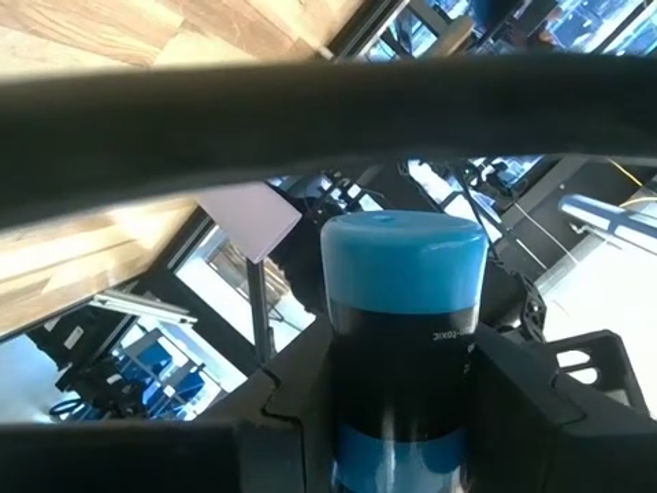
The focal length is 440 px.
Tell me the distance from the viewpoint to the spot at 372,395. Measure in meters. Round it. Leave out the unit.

0.08

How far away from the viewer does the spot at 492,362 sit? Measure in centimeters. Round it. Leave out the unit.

8

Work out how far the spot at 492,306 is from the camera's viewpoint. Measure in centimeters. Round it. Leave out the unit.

52

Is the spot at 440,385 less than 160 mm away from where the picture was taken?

Yes.

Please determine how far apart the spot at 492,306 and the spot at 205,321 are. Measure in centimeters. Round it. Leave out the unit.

43

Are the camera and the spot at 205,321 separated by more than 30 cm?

Yes.

